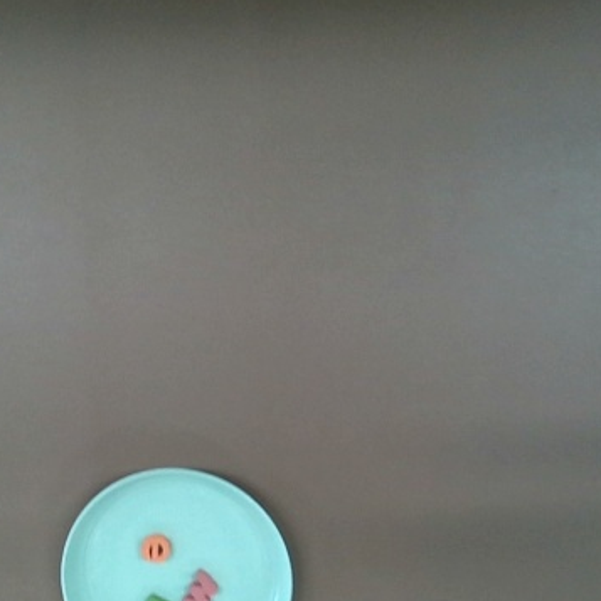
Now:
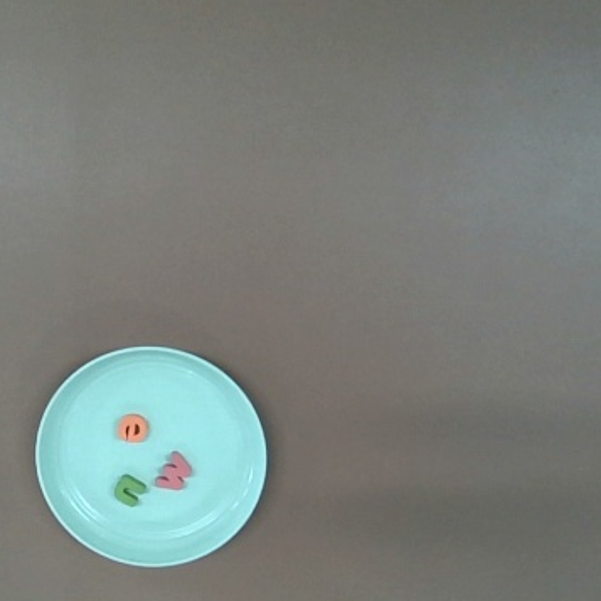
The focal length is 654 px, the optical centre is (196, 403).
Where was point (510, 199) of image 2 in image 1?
[520, 298]
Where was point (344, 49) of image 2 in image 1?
[335, 170]
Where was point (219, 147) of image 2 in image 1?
[222, 271]
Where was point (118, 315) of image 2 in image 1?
[135, 438]
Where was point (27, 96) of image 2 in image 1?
[37, 240]
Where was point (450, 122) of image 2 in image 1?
[448, 229]
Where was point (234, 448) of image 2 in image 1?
[259, 564]
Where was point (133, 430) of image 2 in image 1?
[157, 550]
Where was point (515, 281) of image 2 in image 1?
[535, 379]
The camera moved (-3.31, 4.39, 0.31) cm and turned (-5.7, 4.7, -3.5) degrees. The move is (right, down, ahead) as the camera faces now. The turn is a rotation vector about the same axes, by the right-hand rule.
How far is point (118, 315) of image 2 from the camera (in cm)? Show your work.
In image 1: (135, 438)
Lens distortion: small
Without the rotation = (135, 438) rotated by (5.7, -4.7, 3.5) degrees = (80, 367)
Parallax in y = 367 - 315 = 52 px
Pixels from centre = 367 - 403 = -36 px
Depth = (focal length · move down - pixels from centre · move ahead) / parallax = (654 · 4.39 - (-36) · 0.31) / 52 = (2871.06 - (-11.16)) / 52 = 2882.22 / 52 = 55.4 cm
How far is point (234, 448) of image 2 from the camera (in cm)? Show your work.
In image 1: (259, 564)
Lens distortion: small
Without the rotation = (259, 564) rotated by (5.7, -4.7, 3.5) degrees = (197, 498)
Parallax in y = 498 - 448 = 50 px
Pixels from centre = 498 - 403 = 95 px
Depth = (focal length · move down - pixels from centre · move ahead) / parallax = (654 · 4.39 - 95 · 0.31) / 50 = (2871.06 - 29.45) / 50 = 2841.61 / 50 = 56.8 cm
